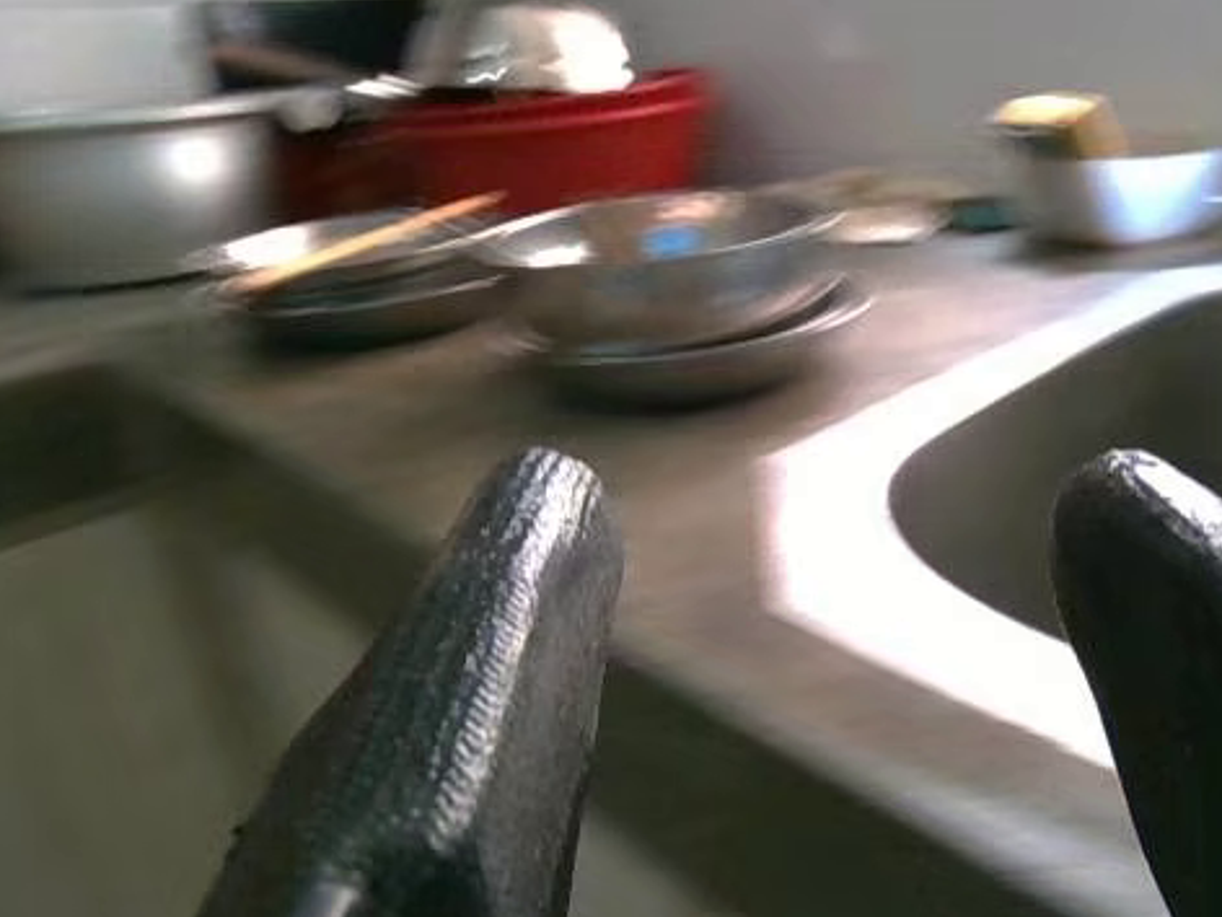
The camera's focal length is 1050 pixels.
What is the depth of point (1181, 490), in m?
0.086
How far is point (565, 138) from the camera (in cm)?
80.7
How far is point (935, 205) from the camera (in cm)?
78.3
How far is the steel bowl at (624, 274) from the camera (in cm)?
41.6
